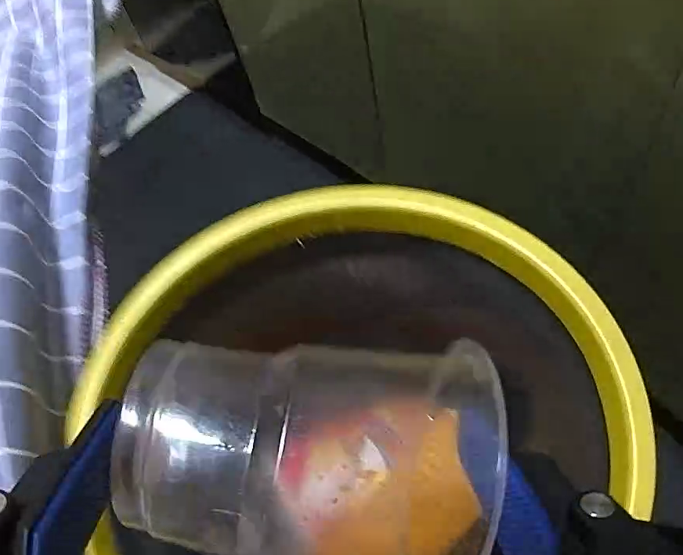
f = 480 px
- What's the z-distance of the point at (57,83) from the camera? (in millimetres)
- 273 mm
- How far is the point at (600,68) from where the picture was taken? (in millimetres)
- 387 mm
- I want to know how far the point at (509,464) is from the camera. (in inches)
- 3.5 in
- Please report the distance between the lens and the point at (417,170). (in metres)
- 0.798 m
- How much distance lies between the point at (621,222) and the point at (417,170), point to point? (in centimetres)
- 37.5 cm
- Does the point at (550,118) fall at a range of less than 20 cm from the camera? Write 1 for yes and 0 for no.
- 0
